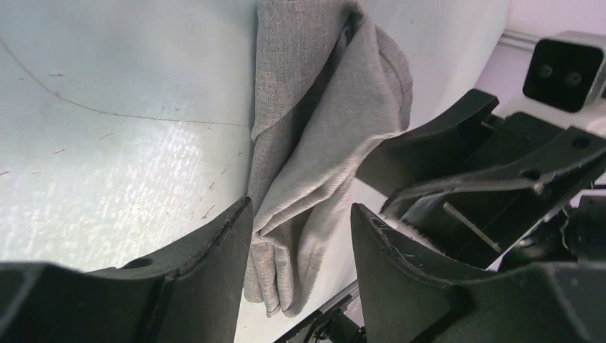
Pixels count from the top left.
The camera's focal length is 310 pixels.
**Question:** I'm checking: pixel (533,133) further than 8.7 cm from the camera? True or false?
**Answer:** true

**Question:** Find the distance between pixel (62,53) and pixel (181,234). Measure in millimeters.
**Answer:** 117 mm

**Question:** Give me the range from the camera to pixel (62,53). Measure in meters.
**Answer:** 0.102 m

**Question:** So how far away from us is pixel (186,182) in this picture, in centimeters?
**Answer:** 17.3 cm

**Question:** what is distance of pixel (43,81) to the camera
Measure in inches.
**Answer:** 4.0 in

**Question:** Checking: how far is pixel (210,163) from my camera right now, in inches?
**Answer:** 7.1 in

